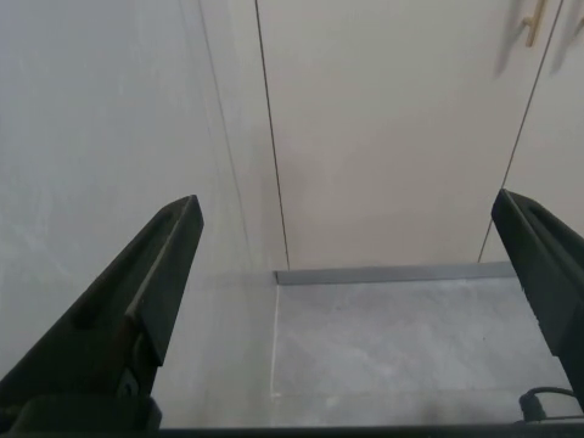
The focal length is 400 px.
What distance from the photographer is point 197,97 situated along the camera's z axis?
1.151ft

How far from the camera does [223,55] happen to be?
0.447 meters

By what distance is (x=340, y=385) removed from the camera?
29.08 inches

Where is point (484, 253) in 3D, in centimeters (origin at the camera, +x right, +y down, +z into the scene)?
(39.3, 7.0, 77.6)

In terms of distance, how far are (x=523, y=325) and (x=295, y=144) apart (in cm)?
60.6

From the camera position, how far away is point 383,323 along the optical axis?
82.1 cm

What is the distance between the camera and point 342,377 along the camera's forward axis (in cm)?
74.9

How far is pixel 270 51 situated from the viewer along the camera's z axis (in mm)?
531

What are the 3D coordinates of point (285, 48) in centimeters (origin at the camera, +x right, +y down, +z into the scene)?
(-0.8, -22.8, 52.9)

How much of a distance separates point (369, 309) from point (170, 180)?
0.652 m

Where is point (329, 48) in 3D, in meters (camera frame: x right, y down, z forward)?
(0.050, -0.230, 0.529)

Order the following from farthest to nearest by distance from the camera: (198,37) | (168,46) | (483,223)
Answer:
(483,223), (198,37), (168,46)

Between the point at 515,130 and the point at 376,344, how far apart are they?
47.4 centimetres

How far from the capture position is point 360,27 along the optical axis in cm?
51.2

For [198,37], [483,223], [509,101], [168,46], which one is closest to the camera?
[168,46]

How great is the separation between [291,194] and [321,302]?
29.9 cm

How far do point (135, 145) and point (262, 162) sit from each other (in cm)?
40.7

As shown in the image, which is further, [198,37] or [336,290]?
[336,290]

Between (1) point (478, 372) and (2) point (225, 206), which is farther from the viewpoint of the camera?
(1) point (478, 372)

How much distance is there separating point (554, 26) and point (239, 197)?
482mm

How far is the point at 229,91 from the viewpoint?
464mm

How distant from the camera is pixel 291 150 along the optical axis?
2.062ft

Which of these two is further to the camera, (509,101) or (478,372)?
(478,372)
